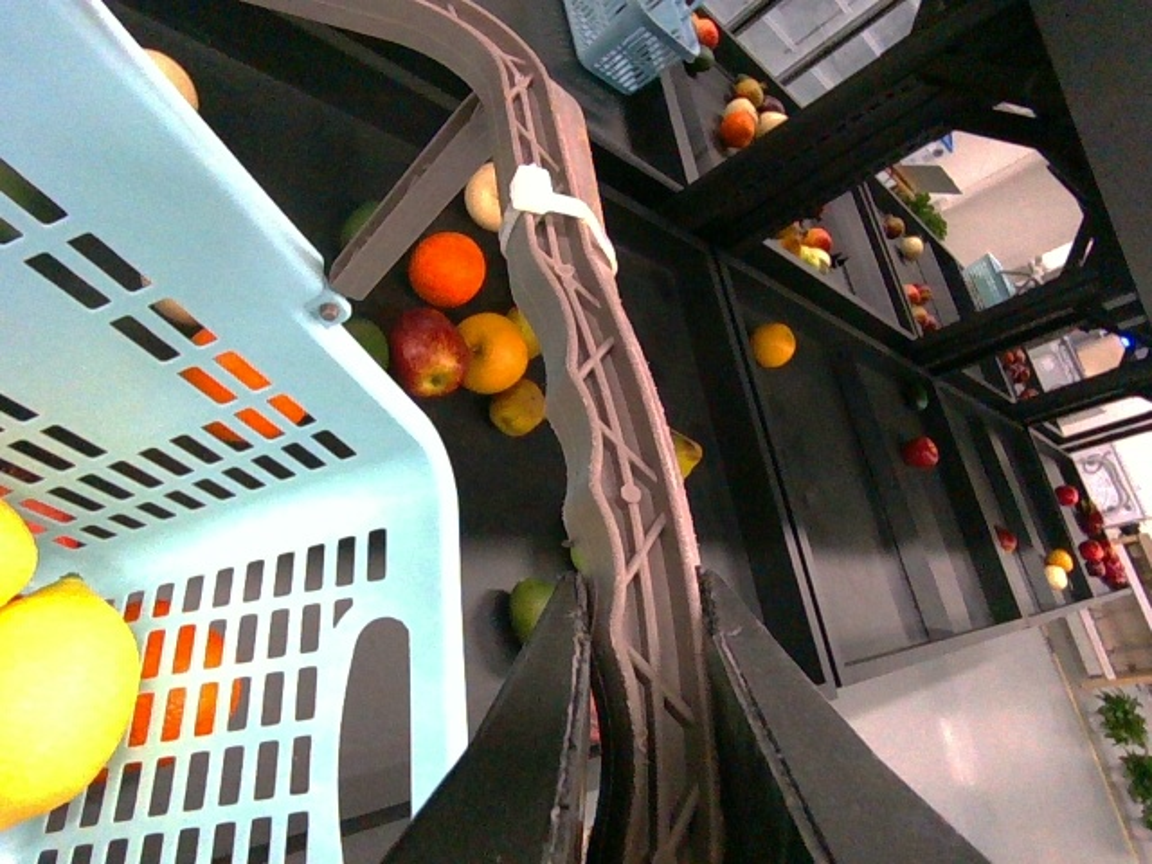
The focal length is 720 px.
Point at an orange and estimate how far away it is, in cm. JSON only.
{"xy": [445, 265], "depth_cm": 71.5}
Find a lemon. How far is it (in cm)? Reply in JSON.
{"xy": [69, 670], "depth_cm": 26.3}
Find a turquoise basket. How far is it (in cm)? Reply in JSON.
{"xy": [209, 454], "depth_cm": 30.8}
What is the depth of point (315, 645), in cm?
29.3
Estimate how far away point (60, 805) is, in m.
0.265
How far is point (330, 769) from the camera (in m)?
0.262
